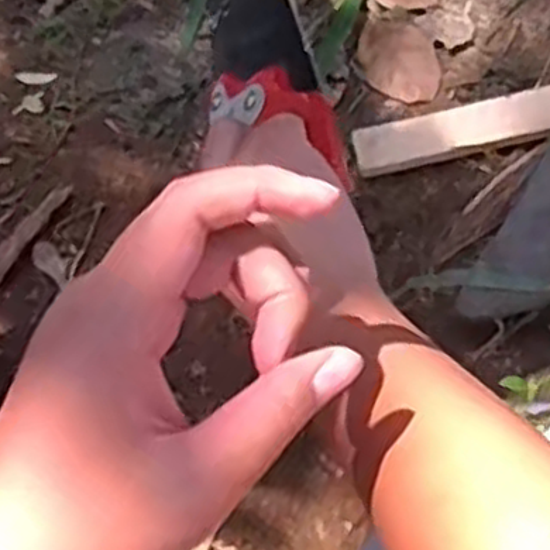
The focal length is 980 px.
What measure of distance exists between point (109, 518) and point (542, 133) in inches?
22.99

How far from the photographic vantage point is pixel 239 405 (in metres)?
0.30

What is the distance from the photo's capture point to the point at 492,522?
0.32m

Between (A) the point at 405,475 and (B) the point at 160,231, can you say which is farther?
(A) the point at 405,475

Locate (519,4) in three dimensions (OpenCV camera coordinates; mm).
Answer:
(214, -236, 831)

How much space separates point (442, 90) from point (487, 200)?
0.355 ft

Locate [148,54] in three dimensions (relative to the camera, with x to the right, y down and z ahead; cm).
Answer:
(-11.8, -20.7, 91.1)

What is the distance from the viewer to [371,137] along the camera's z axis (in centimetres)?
79.9

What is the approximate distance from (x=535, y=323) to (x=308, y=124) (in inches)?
12.19

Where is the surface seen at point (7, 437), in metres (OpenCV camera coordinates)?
(-0.081, 0.049, 0.303)

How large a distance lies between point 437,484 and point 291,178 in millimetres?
122

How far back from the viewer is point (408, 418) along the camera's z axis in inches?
14.54

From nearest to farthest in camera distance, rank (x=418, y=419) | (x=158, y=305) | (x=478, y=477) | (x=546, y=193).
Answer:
(x=158, y=305), (x=478, y=477), (x=418, y=419), (x=546, y=193)

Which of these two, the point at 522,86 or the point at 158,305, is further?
the point at 522,86

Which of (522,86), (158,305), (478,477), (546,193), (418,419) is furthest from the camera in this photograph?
(522,86)

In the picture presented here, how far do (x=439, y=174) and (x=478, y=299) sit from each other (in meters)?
0.15

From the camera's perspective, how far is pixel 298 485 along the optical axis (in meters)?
0.75

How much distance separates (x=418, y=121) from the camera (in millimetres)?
797

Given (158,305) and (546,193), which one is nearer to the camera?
(158,305)

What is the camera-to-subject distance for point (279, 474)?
74.7cm

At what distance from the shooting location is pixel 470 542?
322 millimetres

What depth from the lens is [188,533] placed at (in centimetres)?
29.0

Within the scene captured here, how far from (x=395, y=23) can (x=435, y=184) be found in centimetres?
16.5
